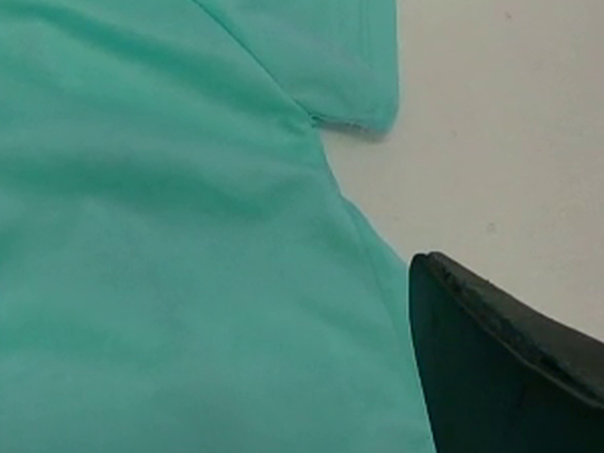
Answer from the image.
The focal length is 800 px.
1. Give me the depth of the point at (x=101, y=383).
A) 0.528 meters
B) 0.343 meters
B
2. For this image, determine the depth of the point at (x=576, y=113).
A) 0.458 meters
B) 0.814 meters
A
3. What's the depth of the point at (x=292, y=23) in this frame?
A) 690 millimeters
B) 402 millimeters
B
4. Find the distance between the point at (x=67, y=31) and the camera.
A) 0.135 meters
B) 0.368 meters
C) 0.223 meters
B
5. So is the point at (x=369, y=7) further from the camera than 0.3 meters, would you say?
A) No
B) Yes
B
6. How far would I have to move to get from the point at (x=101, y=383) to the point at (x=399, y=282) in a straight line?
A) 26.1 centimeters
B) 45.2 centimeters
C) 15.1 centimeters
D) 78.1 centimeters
C
